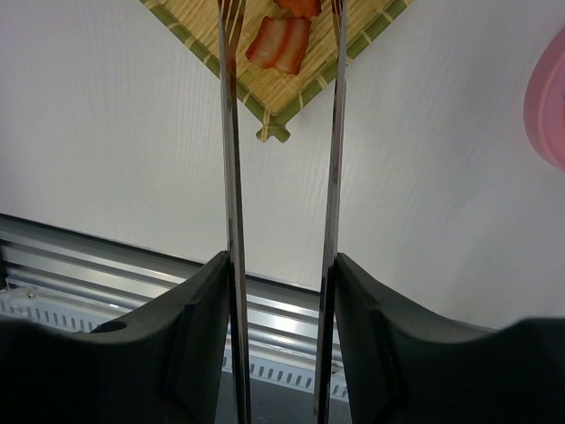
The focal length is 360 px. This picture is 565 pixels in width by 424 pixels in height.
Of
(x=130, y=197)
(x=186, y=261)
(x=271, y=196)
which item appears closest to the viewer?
(x=271, y=196)

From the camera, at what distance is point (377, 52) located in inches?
9.37

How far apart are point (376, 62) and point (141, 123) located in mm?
188

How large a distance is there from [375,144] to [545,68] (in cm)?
11.5

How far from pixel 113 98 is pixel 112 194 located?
90mm

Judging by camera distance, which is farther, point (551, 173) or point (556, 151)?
point (551, 173)

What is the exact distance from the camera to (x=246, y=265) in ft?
1.122

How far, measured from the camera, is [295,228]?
317 mm

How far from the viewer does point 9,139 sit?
0.314 metres

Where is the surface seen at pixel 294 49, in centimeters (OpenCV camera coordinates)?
(0.8, -10.5, 22.8)

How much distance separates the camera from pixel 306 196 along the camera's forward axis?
29.9cm

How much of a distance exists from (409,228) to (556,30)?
164 millimetres

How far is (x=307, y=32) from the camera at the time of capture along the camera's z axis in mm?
227

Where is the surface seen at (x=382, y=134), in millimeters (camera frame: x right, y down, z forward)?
(75, -58, 265)

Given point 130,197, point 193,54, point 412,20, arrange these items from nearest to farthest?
point 412,20 < point 193,54 < point 130,197

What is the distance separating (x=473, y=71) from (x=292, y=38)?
124 mm

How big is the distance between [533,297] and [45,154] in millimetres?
458

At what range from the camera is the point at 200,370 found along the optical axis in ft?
0.303

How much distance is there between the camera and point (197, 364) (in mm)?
89

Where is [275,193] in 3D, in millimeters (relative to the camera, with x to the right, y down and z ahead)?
(-6, -16, 302)

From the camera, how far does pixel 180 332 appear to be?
2.99 inches

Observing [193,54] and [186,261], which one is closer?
[193,54]
